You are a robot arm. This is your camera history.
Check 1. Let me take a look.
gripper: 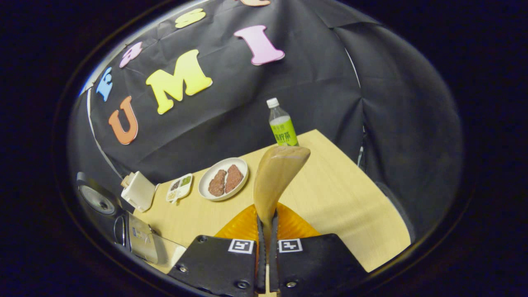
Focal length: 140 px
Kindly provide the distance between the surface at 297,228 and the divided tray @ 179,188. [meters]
0.548 m.
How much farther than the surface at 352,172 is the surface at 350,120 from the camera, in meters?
0.358 m.
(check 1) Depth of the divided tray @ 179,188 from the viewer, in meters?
0.456 m.
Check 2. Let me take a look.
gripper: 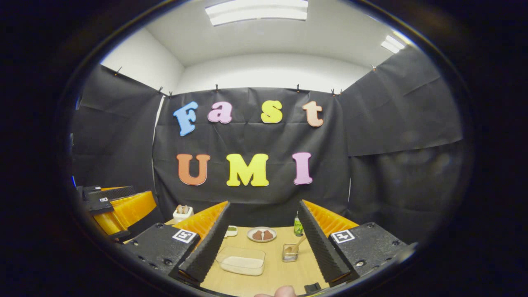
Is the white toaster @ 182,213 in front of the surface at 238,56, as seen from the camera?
Yes.
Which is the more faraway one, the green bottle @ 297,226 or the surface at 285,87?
The surface at 285,87.
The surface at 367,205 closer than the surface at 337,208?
Yes.
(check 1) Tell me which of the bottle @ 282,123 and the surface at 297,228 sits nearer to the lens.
The surface at 297,228.
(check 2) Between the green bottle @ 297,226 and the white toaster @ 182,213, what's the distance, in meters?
0.765 m.
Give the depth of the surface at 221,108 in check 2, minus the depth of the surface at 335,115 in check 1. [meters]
0.501 m.
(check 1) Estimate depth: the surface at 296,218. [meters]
0.099 m.
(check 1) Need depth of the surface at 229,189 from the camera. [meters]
0.366 m.
